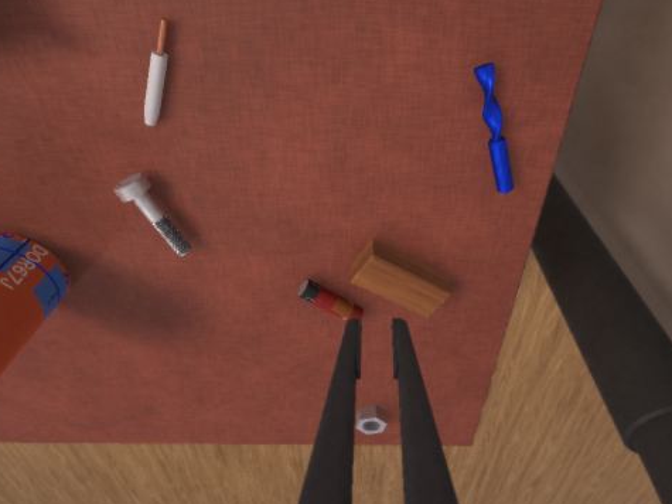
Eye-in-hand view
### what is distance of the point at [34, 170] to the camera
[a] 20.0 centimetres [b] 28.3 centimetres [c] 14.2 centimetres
[b]

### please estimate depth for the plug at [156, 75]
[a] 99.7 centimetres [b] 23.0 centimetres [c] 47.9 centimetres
[b]

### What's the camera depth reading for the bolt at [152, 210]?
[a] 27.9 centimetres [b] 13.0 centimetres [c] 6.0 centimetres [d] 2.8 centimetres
[a]

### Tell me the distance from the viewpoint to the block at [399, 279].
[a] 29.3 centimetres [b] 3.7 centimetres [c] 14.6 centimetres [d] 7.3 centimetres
[a]

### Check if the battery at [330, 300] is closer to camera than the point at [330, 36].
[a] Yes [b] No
[b]

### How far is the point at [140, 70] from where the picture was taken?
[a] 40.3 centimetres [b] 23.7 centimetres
[b]

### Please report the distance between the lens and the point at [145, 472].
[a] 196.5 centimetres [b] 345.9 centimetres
[a]

